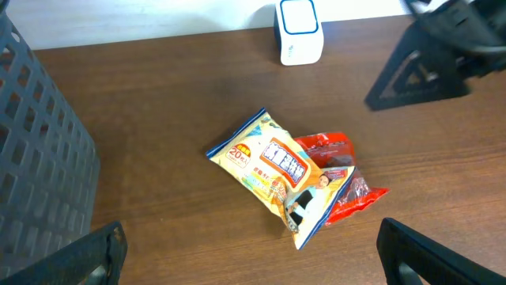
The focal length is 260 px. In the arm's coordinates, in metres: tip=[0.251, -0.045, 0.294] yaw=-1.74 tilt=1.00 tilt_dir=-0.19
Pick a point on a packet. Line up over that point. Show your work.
Packet: pixel (261, 155)
Where the gripper would land: (245, 279)
Error right in the picture ≈ 0.021 m
Error up in the picture ≈ 0.171 m
Picture right, in the arm's axes = (cos(yaw), sin(yaw)) = (cos(-1.74), sin(-1.74)) = (-0.168, -0.986)
Picture up, in the arm's axes = (-sin(yaw), cos(yaw)) = (0.986, -0.168)
Move = error right × picture right + error up × picture up = 0.021 × (-0.168, -0.986) + 0.171 × (0.986, -0.168) = (0.165, -0.049) m
New position = tip + move = (0.251, -0.045) + (0.165, -0.049) = (0.416, -0.094) m
Length of the move = √(0.165² + (-0.049)²) = 0.172 m
Lined up already (within 0.02 m)? 0.172 ≥ 0.02, so no
